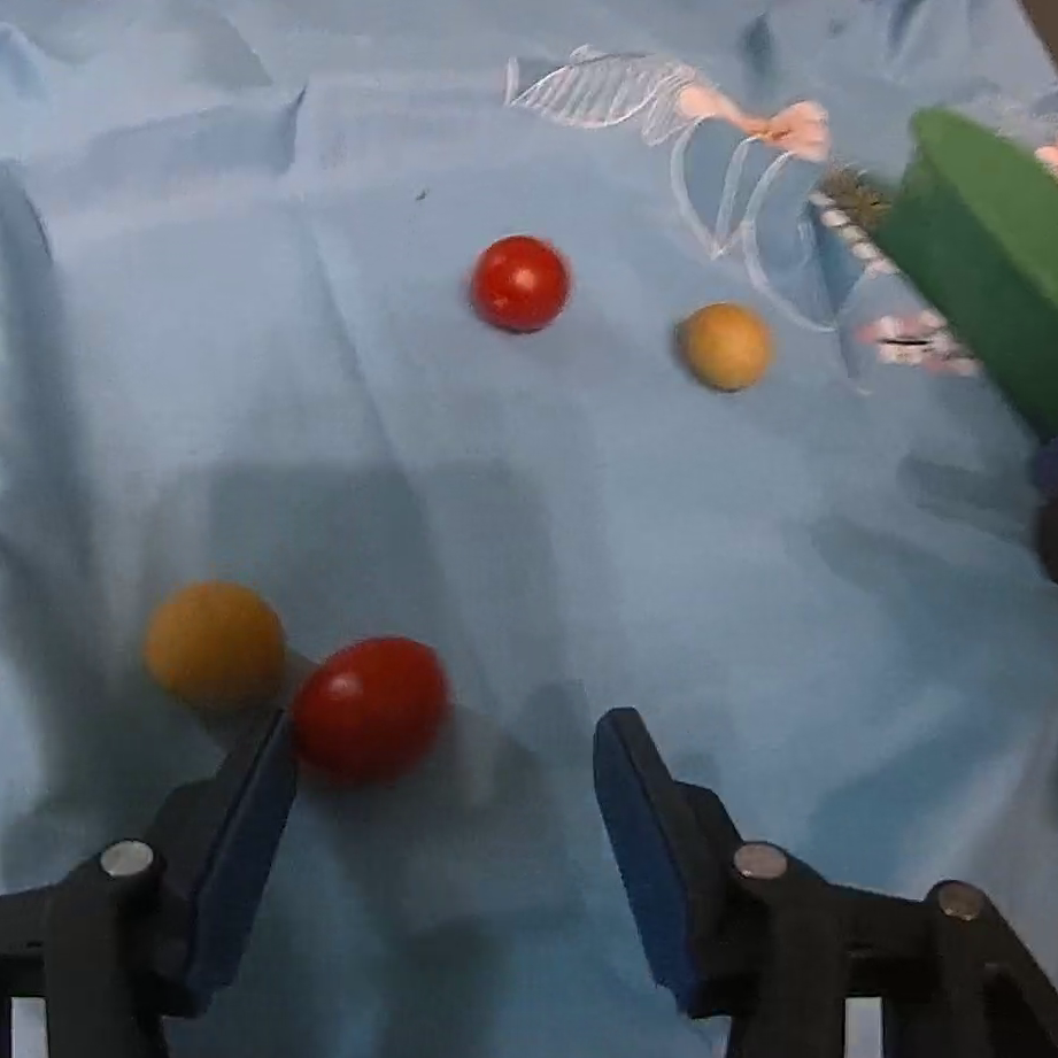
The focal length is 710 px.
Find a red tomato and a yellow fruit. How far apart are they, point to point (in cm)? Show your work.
Red tomato: at (369, 710), depth ~ 11.6 cm
Yellow fruit: at (215, 648), depth ~ 11.9 cm
Difference across the image ~ 3.0 cm
Depth difference = 11.9 - 11.6 = 0.3 cm
Straight-line distance = sqrt(difference across the image**2 + depth difference**2) = sqrt(3.0**2 + 0.3**2) = 3.0 cm
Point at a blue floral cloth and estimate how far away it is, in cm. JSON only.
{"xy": [82, 295], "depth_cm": 17.3}
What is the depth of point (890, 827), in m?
0.11
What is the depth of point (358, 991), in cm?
10.7
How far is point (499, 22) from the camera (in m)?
0.32
